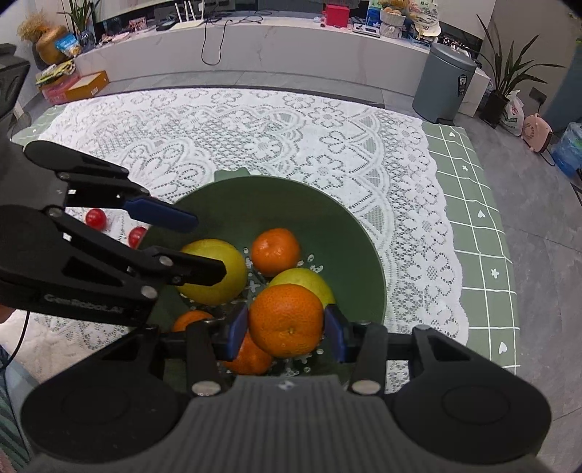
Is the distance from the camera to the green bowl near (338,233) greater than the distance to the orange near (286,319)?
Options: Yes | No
Yes
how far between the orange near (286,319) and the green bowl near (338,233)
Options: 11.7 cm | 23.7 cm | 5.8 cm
11.7 cm
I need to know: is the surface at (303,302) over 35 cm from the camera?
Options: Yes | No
No
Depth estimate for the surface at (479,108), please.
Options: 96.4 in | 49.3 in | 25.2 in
49.3 in
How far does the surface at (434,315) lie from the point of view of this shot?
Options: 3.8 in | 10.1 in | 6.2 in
10.1 in
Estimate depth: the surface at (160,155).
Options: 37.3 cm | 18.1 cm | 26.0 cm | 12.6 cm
37.3 cm
